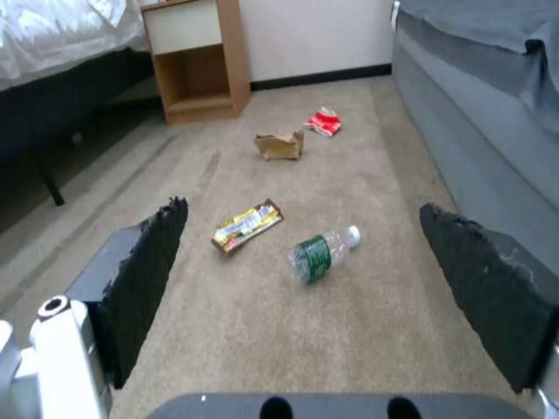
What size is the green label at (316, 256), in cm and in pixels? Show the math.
Physical size ~ 4.9 cm
Opposite edges: (307, 260), (329, 253)
Apparent size = sqrt((329 - 307)**2 + (260 - 253)**2) = 23 px
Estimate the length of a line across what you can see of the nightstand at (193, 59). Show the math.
Physical size ~ 48.2 cm
Opposite edges: (154, 65), (245, 52)
Apparent size = sqrt((245 - 154)**2 + (65 - 52)**2) = 92 px
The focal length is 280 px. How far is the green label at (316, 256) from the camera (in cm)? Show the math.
Distance from the camera = focal length * physical size / apparent size = 280 * 4.9 / 23 = 59.7 cm
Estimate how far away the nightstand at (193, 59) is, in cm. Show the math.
Distance from the camera = focal length * physical size / apparent size = 280 * 48.2 / 92 = 146.7 cm
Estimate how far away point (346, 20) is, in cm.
157.0
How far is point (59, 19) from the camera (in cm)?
98.8
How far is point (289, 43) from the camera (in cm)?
166.4
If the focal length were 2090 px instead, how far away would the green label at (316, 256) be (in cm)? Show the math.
Distance from the camera = focal length * physical size / apparent size = 2090 * 4.9 / 23 = 445.3 cm
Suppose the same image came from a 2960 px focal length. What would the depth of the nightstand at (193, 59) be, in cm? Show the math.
Distance from the camera = focal length * physical size / apparent size = 2960 * 48.2 / 92 = 1550.8 cm
